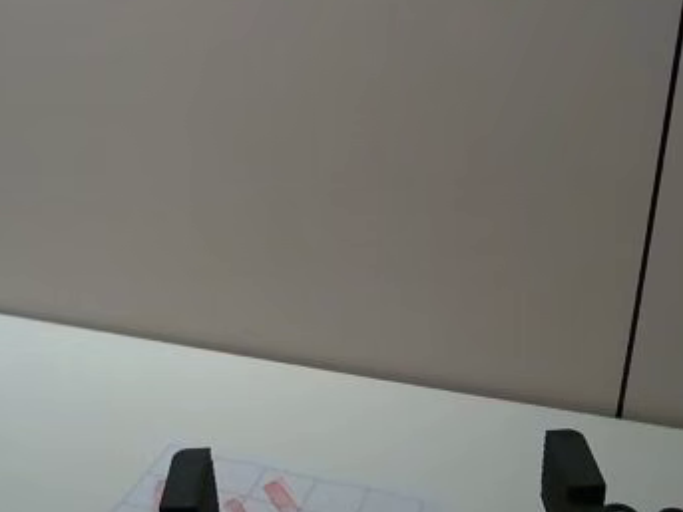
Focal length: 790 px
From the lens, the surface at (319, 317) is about 68.8 centimeters away.
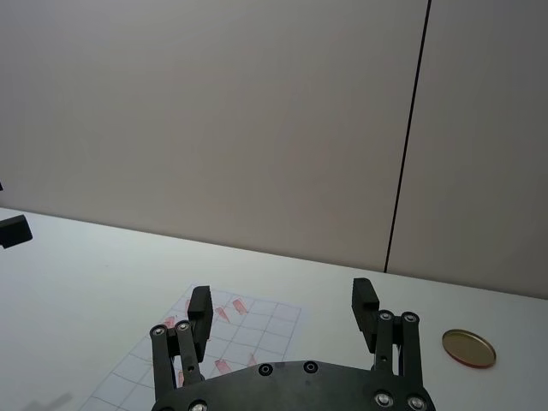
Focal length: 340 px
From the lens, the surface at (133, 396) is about 39.2 centimeters away.
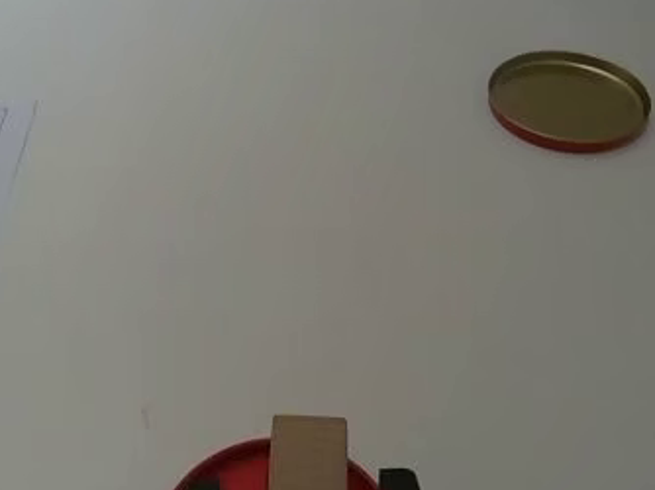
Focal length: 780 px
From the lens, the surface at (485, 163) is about 31.8 centimeters away.
